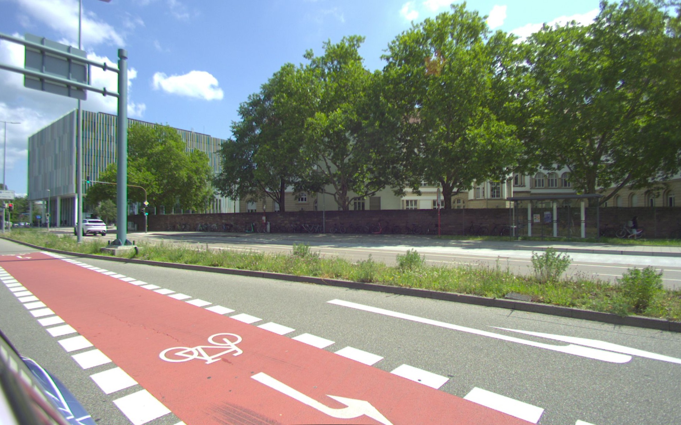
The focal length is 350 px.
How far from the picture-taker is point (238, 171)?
33.9 metres

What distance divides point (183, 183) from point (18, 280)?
166 ft

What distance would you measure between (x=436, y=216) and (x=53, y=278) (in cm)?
2692

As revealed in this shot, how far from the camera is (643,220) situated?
25751 mm

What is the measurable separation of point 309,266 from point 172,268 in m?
4.11

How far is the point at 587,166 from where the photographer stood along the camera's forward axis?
2911 centimetres

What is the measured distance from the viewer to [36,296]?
6.67 meters

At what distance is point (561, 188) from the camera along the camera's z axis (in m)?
61.1

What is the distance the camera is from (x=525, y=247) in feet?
57.6

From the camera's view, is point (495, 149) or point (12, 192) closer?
point (495, 149)

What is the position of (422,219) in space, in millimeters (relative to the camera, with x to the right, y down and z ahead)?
(7702, 719, 31085)

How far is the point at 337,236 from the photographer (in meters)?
31.8

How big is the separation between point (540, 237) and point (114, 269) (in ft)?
75.5

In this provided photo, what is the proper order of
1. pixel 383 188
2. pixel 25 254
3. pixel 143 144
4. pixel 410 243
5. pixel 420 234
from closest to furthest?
1. pixel 25 254
2. pixel 410 243
3. pixel 420 234
4. pixel 383 188
5. pixel 143 144

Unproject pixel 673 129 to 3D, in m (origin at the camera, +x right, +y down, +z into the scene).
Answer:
(19.92, -4.73, 20.87)

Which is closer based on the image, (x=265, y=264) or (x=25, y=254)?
(x=265, y=264)

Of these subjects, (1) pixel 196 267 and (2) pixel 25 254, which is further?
(2) pixel 25 254

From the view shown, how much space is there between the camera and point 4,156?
128ft

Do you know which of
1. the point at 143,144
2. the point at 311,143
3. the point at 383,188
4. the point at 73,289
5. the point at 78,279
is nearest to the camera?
the point at 73,289

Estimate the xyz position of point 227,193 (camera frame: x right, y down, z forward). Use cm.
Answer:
(-1151, -186, 3790)

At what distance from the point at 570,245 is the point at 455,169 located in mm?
14424

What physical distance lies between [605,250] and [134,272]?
18161 millimetres

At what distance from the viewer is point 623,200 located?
163 ft
